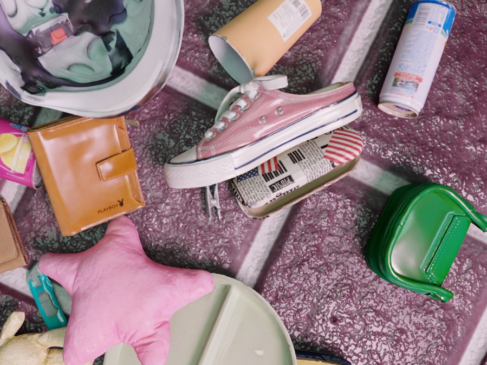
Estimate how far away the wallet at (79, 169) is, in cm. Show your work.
Opposite edges: (70, 116), (104, 222)
True size ≈ 12.8 cm
Apparent size = √((104 - 70)² + (222 - 116)²) = 111 px
Focal length ≈ 500 px
Distance = focal length × true size / apparent size = 500 × 12.8 / 111 = 57.7 cm
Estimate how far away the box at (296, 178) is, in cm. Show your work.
Opposite edges: (237, 203), (362, 140)
True size ≈ 16.5 cm
Apparent size = √((362 - 237)² + (203 - 140)²) = 140 px
Distance = focal length × true size / apparent size = 500 × 16.5 / 140 = 58.9 cm
